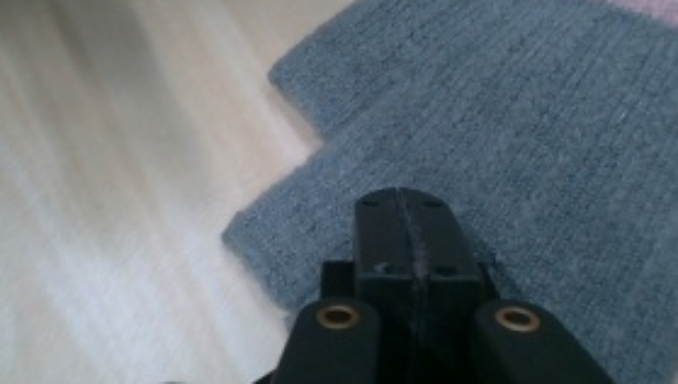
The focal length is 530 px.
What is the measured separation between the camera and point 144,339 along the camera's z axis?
11.7 cm

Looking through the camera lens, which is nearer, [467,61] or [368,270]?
[368,270]

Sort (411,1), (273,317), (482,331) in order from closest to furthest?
1. (482,331)
2. (273,317)
3. (411,1)

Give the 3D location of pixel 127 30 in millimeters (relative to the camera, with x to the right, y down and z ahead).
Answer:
(-61, -47, 153)

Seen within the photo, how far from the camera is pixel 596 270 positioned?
0.090 meters

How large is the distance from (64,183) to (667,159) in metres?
0.136

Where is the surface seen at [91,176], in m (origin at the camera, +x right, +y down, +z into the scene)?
(-0.063, -0.004, 0.135)

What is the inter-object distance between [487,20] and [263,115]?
60 mm

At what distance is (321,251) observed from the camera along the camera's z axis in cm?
9.7

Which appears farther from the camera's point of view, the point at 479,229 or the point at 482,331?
the point at 479,229

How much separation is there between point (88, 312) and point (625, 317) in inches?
4.34

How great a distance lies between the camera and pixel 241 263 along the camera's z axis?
0.398 ft

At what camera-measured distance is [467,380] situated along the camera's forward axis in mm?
74

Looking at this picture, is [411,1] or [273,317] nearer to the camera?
[273,317]

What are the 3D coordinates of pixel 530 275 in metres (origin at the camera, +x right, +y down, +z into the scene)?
(0.033, 0.015, 0.091)

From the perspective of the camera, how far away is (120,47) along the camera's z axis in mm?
150

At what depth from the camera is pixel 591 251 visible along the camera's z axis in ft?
0.300

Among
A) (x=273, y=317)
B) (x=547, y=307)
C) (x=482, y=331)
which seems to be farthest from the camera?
(x=273, y=317)

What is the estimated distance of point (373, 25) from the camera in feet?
0.465

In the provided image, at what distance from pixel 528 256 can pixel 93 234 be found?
9.9cm

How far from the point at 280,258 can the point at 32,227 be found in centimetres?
6.6

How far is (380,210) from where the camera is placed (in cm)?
9.1
